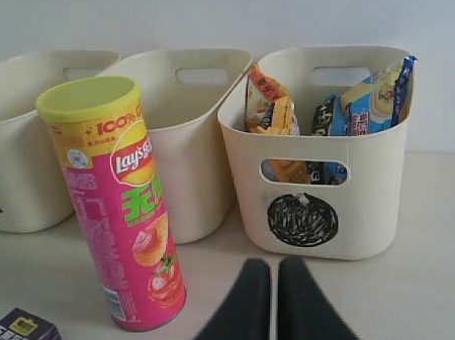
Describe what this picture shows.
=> A tall Lay's chip canister stands on a pale surface in front of three open bins, one of which holds snack packets, with a small dark box at the lower left and dark gripper fingers at the bottom.
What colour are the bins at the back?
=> The bins are cream or off-white.
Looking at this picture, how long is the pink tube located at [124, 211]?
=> 8.6 inches
